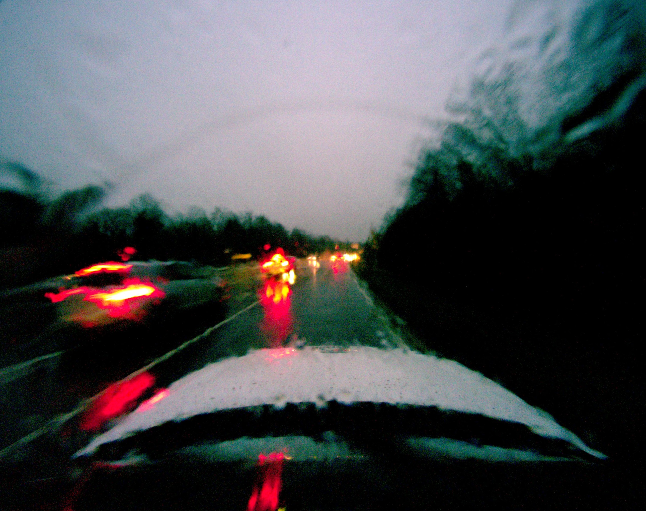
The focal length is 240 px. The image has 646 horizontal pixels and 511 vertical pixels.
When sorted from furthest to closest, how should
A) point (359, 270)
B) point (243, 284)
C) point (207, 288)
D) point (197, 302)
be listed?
point (243, 284)
point (359, 270)
point (207, 288)
point (197, 302)

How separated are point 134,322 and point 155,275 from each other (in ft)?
3.40

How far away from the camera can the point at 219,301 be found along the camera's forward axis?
24.5 feet

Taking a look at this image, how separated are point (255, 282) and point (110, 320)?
1189 inches

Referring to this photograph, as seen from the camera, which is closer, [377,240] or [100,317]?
[100,317]

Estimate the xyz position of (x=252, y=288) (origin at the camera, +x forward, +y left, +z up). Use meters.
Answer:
(32.93, 10.18, -4.56)

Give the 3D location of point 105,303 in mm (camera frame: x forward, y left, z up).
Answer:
(4119, 3793, -834)

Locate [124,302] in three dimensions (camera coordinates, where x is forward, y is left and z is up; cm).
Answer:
(424, 355, -83)

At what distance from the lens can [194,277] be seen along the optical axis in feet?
20.1

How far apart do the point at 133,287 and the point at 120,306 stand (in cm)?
38

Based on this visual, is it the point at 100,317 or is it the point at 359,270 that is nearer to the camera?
the point at 100,317

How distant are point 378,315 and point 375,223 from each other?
545 inches

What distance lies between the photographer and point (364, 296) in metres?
9.03

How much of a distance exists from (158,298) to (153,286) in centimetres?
27

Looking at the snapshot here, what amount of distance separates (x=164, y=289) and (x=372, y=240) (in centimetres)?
1622

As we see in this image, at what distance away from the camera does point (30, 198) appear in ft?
102

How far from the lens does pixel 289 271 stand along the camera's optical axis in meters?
17.7

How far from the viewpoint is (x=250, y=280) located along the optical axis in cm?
3296

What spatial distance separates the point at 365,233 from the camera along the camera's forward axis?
775 inches

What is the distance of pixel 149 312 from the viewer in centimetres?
466

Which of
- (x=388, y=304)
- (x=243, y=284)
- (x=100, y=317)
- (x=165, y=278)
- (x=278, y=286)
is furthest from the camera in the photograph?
(x=243, y=284)

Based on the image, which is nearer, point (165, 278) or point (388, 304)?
point (165, 278)

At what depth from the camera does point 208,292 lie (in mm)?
6845
